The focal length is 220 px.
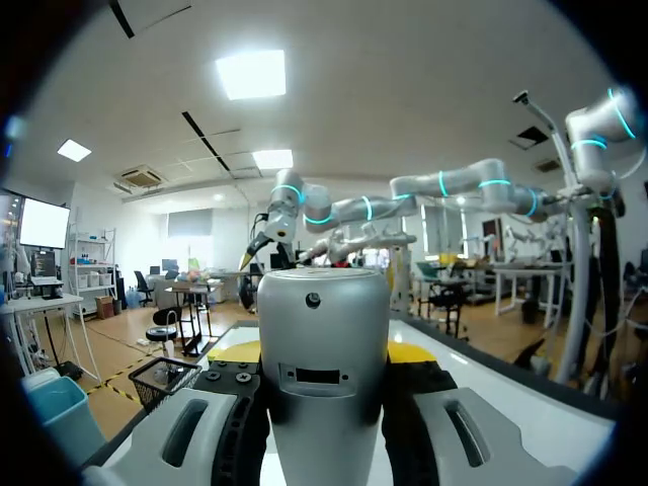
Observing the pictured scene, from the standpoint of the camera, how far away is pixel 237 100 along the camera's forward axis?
167.2 cm

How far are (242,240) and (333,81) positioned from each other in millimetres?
3978

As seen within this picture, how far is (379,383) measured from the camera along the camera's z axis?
0.237ft

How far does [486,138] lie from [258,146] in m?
3.373

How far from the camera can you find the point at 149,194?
3353 mm

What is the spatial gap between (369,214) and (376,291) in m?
0.751

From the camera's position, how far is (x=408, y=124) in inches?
88.90

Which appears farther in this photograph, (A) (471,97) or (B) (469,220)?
(B) (469,220)

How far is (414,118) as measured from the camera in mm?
2129

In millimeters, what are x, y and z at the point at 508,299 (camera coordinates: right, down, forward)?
(3529, 957, 3039)

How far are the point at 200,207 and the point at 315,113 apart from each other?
394.1 centimetres

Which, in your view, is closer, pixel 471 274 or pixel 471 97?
pixel 471 97

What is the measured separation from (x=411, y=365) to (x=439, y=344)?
502 mm

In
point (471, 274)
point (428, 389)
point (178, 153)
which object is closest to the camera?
point (428, 389)

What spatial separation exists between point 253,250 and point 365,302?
0.523m

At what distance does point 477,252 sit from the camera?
4.366 m

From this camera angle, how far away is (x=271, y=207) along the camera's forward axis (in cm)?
61.0

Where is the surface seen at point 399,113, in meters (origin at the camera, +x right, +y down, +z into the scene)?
(0.830, -1.616, 2.066)

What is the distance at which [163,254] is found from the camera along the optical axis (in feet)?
14.145

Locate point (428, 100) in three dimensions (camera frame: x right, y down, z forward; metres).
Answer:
(1.086, -1.635, 1.730)

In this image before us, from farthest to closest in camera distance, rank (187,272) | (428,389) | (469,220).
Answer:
(469,220) → (187,272) → (428,389)

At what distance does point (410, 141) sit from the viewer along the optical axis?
268.2 centimetres

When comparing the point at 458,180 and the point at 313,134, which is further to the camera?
the point at 313,134
